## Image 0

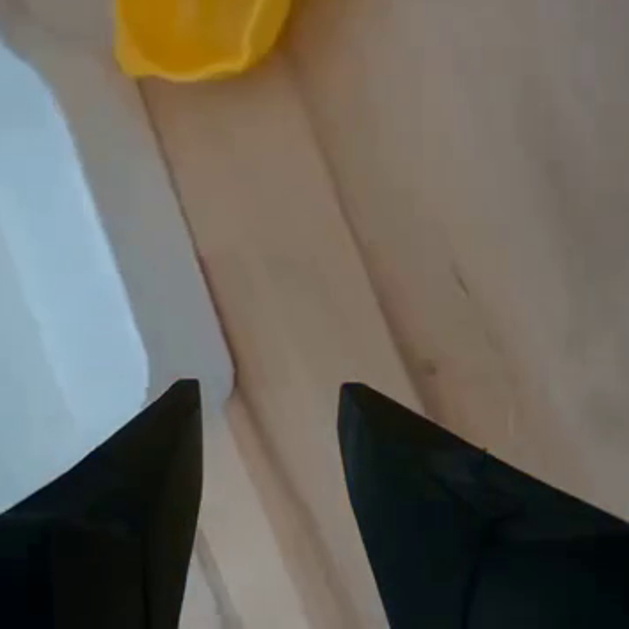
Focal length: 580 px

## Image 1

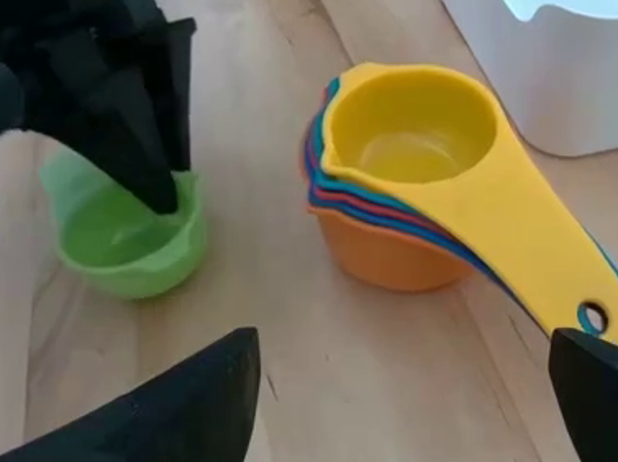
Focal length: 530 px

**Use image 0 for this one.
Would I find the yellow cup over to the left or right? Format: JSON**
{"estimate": "left"}

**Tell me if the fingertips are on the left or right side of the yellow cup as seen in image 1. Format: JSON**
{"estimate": "left"}

